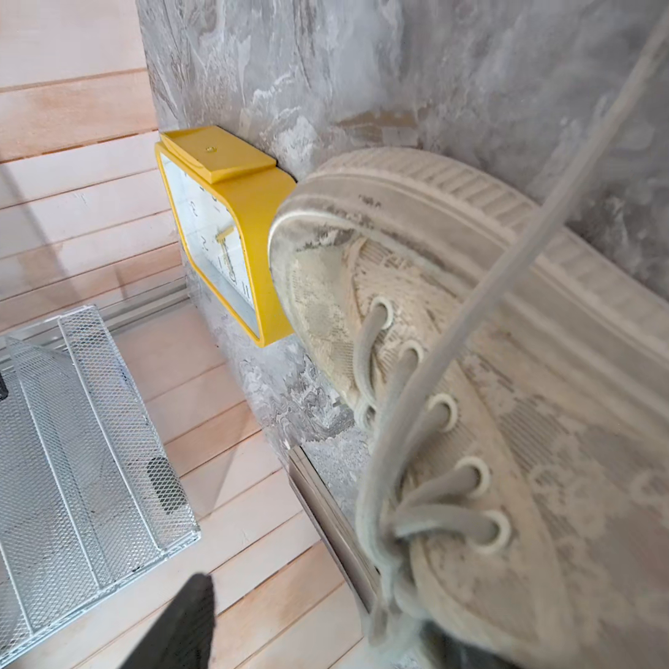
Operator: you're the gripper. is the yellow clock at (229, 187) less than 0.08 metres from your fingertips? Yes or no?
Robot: No
